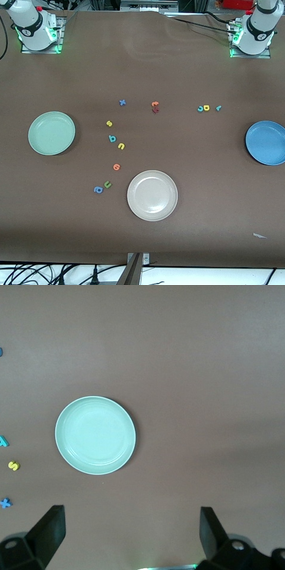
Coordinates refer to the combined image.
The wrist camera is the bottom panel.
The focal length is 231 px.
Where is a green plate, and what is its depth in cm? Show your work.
Location: (95, 434)
Opposite edges: (55, 435), (136, 435)
Span in the image = 136 - 55 = 81 px
Physical span ~ 20.0 cm
Depth = focal length * physical span / span in the image = 231 * 20.0 / 81 = 57.0 cm
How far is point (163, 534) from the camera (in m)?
0.641
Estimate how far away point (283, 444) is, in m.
0.578
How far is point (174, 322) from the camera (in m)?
0.524
